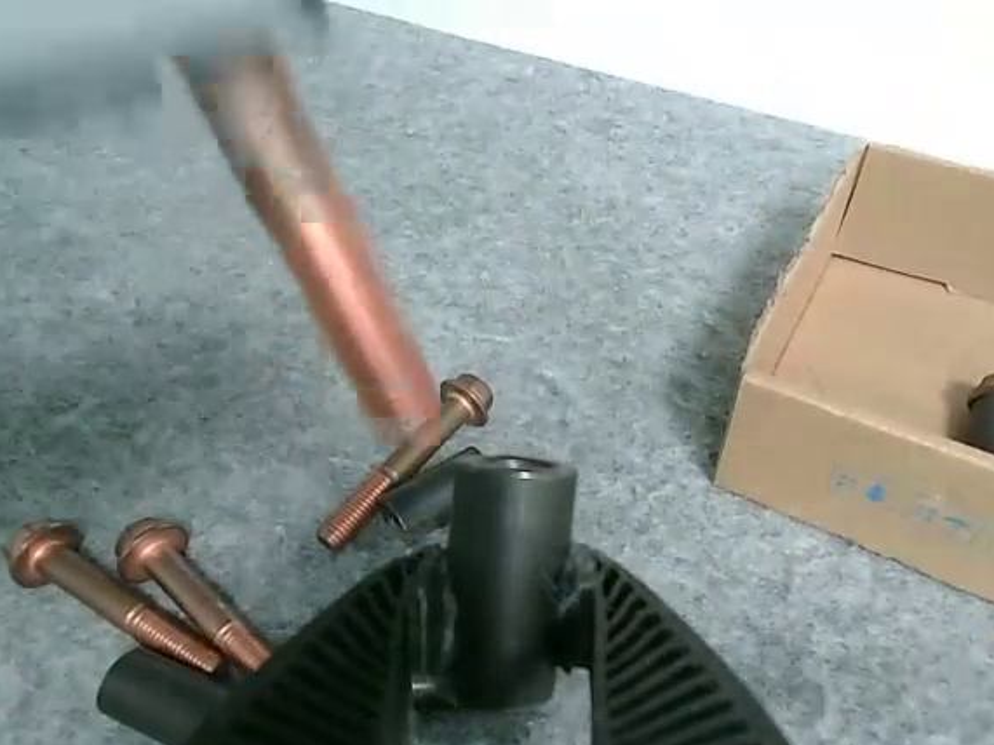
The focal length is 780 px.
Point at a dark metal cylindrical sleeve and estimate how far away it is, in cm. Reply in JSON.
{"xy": [514, 503], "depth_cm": 11.4}
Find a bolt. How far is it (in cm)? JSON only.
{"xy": [467, 395], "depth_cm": 26.2}
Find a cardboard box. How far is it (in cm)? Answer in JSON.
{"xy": [932, 279], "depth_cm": 32.5}
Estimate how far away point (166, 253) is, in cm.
33.3
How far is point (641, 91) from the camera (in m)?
0.448
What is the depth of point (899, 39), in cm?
38.2
